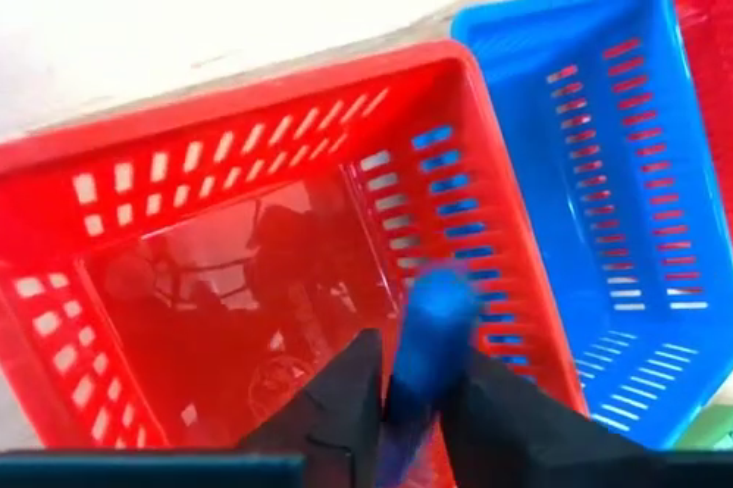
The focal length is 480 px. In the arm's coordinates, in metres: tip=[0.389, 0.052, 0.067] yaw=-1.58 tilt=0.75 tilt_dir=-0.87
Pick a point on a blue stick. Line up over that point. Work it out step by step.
Blue stick: pixel (426, 344)
Where the gripper would land: (304, 342)
Gap right in the picture ≈ -0.020 m, ignoring height (the point only appears right of the landing spot because of the viewpoint)
Gap up in the picture ≈ 0.003 m
Picture right, in the arm's axes = (cos(yaw), sin(yaw)) = (cos(-1.58), sin(-1.58)) = (-0.009, -1.000)
Picture up, in the arm's axes = (-sin(yaw), cos(yaw)) = (1.000, -0.009)
Move = gap right * picture right + gap up * picture up = -0.020 * (-0.009, -1.000) + 0.003 * (1.000, -0.009) = (0.003, 0.020) m
New position = tip + move = (0.389, 0.052) + (0.003, 0.020) = (0.392, 0.072) m
Length of the move = sqrt(0.003^2 + 0.020^2) = 0.02022 m
Lined up before the move (within 0.02 m)? 0.02022 >= 0.02, so no
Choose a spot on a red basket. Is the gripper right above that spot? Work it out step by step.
Red basket: pixel (24, 190)
Where the gripper would land: (304, 342)
Gap right in the picture ≈ -0.075 m
Gap up in the picture ≈ 0.028 m
Picture right, in the arm's axes = (cos(yaw), sin(yaw)) = (cos(-1.58), sin(-1.58)) = (-0.009, -1.000)
Picture up, in the arm's axes = (-sin(yaw), cos(yaw)) = (1.000, -0.009)
Move = gap right * picture right + gap up * picture up = -0.075 * (-0.009, -1.000) + 0.028 * (1.000, -0.009) = (0.029, 0.075) m
New position = tip + move = (0.389, 0.052) + (0.029, 0.075) = (0.418, 0.127) m
Length of the move = sqrt(0.029^2 + 0.075^2) = 0.080 m
Lined up (within 0.02 m)? 0.080 >= 0.02, so no
